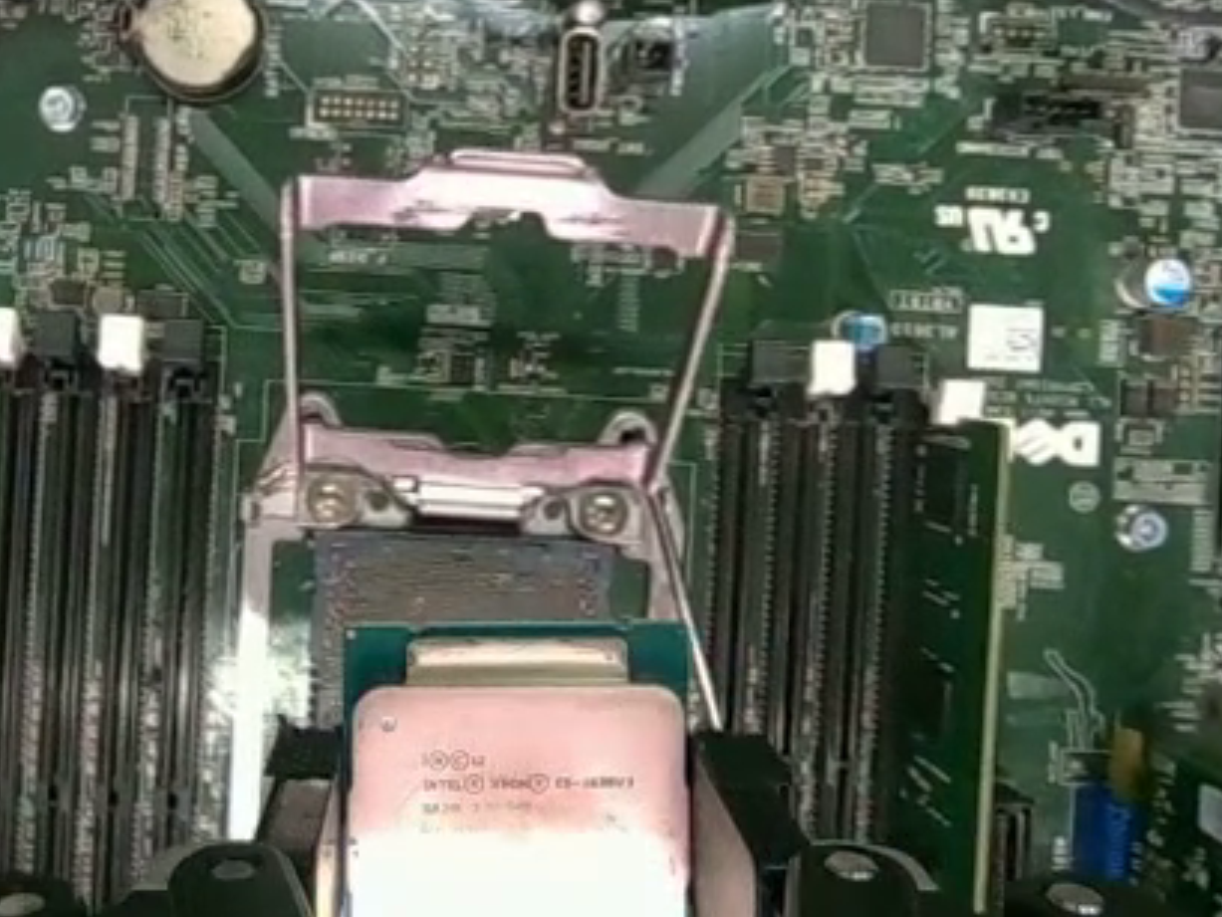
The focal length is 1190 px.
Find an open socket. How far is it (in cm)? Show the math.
Location: (470, 586)
Endpoints: (312, 623), (640, 612)
Size in the image = sqrt((640 - 312)**2 + (623 - 612)**2) = 328 px
True size ~ 5.7 cm
Distance from the camera = focal length * true size / size in the image = 1190 * 5.7 / 328 = 20.7 cm
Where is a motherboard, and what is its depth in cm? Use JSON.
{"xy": [933, 189], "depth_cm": 21.4}
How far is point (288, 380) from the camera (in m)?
0.203
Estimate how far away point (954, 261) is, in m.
0.213
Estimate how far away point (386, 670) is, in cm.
15.6
